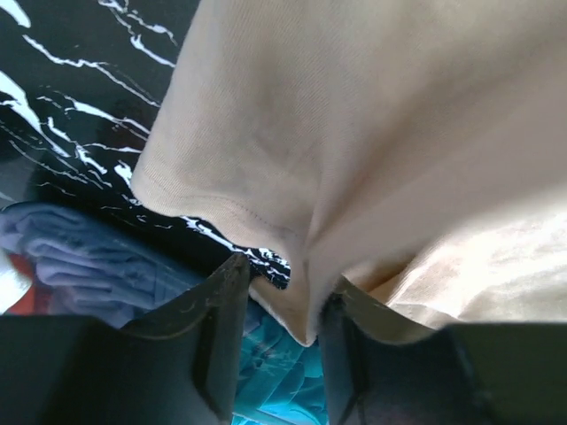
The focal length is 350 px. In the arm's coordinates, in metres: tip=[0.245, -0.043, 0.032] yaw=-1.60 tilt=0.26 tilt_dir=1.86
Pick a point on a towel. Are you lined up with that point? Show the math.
Towel: pixel (335, 132)
Where the gripper would land: (286, 240)
Error right in the picture ~ 0.013 m
Error up in the picture ~ 0.059 m
Picture right, in the arm's axes = (cos(yaw), sin(yaw)) = (cos(-1.60), sin(-1.60)) = (-0.029, -1.000)
Picture up, in the arm's axes = (-sin(yaw), cos(yaw)) = (1.000, -0.029)
Move = error right * picture right + error up * picture up = 0.013 * (-0.029, -1.000) + 0.059 * (1.000, -0.029) = (0.059, -0.015) m
New position = tip + move = (0.245, -0.043) + (0.059, -0.015) = (0.304, -0.058) m
Distance to move = sqrt(0.059**2 + (-0.015)**2) = 0.061 m
Lined up (within 0.02 m)? 0.061 >= 0.02, so no
